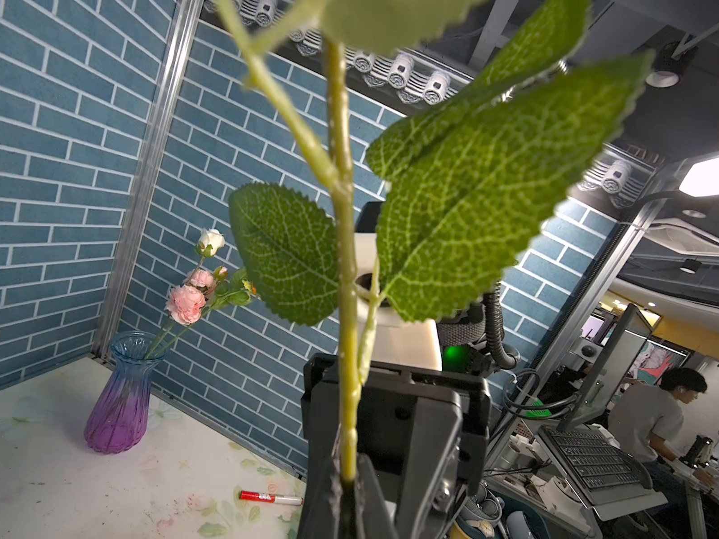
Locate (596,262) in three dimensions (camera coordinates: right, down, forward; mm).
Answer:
(501, -12, 668)

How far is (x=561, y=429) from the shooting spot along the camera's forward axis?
522 mm

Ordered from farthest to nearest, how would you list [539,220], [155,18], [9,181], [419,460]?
[155,18]
[9,181]
[419,460]
[539,220]

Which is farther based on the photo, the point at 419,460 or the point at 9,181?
the point at 9,181

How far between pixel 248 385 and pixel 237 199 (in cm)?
81.4

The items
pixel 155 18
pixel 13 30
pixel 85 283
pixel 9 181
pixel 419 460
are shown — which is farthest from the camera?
pixel 85 283

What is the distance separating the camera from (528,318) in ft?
2.299

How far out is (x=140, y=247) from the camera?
794mm

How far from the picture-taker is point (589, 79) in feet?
0.197

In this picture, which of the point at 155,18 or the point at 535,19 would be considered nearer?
the point at 535,19

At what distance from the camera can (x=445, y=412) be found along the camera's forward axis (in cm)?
13.1

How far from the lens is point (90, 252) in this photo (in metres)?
0.699

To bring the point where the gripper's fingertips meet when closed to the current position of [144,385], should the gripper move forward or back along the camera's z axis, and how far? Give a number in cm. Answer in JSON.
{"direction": "forward", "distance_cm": 47.9}

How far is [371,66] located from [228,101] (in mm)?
335

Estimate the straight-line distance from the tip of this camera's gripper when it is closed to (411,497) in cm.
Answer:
4.1

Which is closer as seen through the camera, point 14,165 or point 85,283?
point 14,165

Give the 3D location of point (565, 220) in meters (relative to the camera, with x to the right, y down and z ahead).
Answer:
(0.434, -0.094, 0.671)

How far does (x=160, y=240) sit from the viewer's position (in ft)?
2.573

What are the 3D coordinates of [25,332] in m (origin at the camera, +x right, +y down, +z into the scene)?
(-0.726, 0.126, 0.613)

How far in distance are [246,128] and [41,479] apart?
75.3 centimetres

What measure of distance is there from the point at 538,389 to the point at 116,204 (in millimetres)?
1073

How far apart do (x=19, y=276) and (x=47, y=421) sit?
282 millimetres

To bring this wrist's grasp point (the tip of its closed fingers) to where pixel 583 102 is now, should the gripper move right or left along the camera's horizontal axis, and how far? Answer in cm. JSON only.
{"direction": "right", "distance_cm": 4.6}

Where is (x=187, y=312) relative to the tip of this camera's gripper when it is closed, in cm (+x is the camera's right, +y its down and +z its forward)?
(-33.9, 2.4, 49.3)

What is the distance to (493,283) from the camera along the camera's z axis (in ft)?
0.232

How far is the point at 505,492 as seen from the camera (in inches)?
34.36

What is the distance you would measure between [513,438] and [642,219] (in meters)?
0.512
